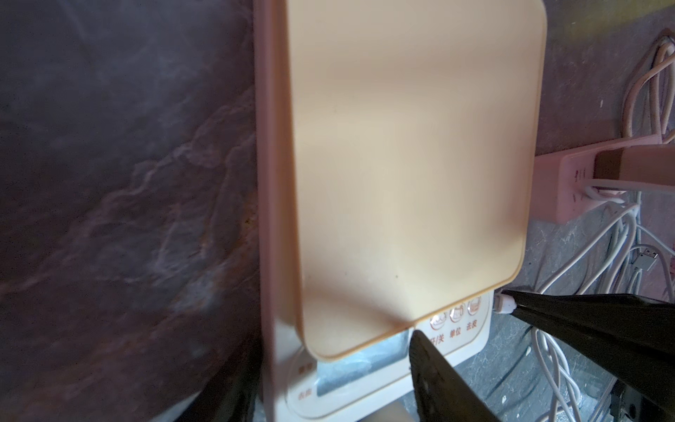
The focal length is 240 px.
[request] If the tan platform seen at (x=401, y=164) were turned to face away from the power strip seen at (x=569, y=182), which way would it face in the image, right or left?
[reply] Left
[request] If the camera may only move in a straight line, which of the power strip seen at (x=569, y=182) or the tan platform seen at (x=401, y=164) is the longer trip to bump?
[reply] The power strip
[request] Would moving the power strip seen at (x=569, y=182) leftward in the camera view bring it horizontally closer to the tan platform seen at (x=401, y=164)?
[reply] Yes
